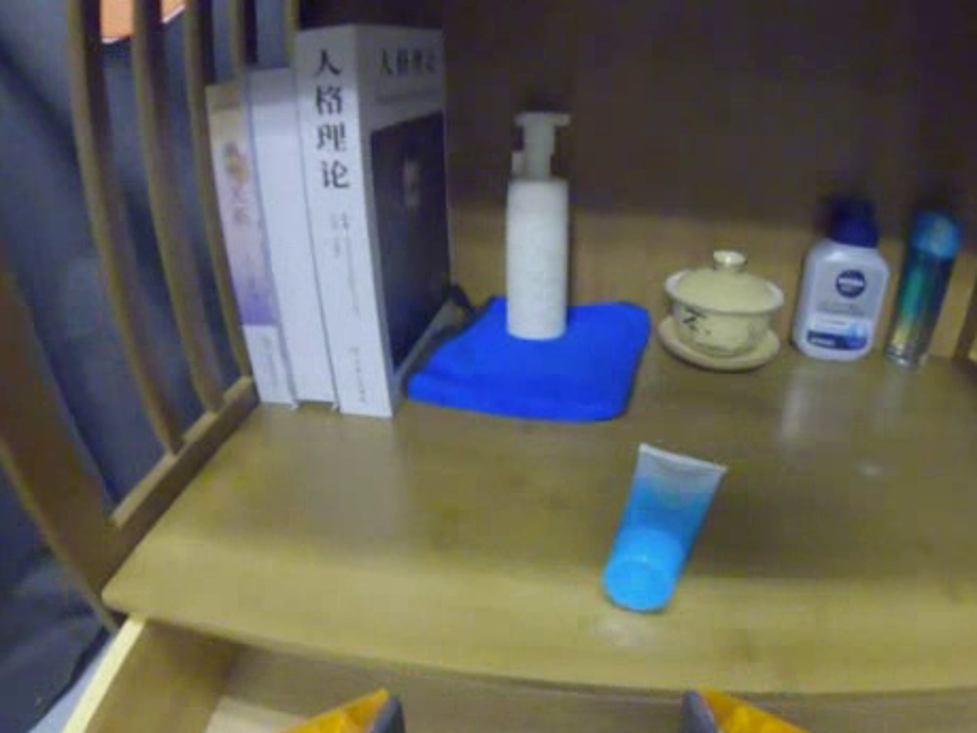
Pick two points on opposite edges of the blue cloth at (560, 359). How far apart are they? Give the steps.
Physical size ~ 13.8 cm
Edges: (428, 358), (638, 361)
Size in the image = sqrt((638 - 428)**2 + (361 - 358)**2) = 210 px
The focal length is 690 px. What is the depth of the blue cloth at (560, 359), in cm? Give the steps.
Distance from the camera = focal length * physical size / size in the image = 690 * 13.8 / 210 = 45.3 cm
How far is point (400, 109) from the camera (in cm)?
35.5
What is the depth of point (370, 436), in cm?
40.1
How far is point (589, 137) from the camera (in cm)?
44.3
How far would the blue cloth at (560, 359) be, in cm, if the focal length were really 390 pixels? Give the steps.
Distance from the camera = focal length * physical size / size in the image = 390 * 13.8 / 210 = 25.6 cm
